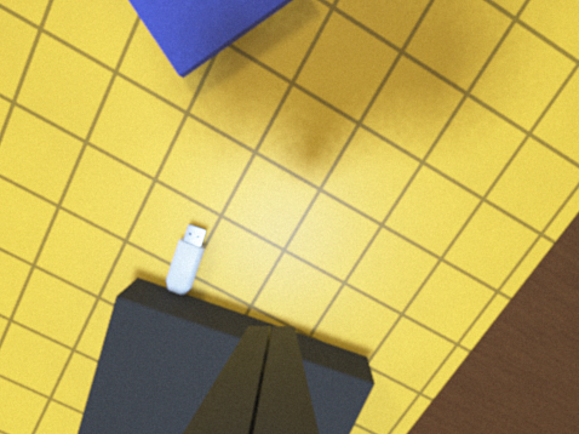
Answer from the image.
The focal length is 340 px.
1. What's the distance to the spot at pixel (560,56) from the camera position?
Maybe 7.7 inches.
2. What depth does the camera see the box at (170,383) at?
Around 8.9 inches.
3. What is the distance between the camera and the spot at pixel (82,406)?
I'd estimate 10.6 inches.
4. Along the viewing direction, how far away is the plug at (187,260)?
I'd say 9.0 inches.
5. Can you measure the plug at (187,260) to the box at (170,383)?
About 3.2 inches apart.
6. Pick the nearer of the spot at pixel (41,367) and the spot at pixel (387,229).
The spot at pixel (387,229).
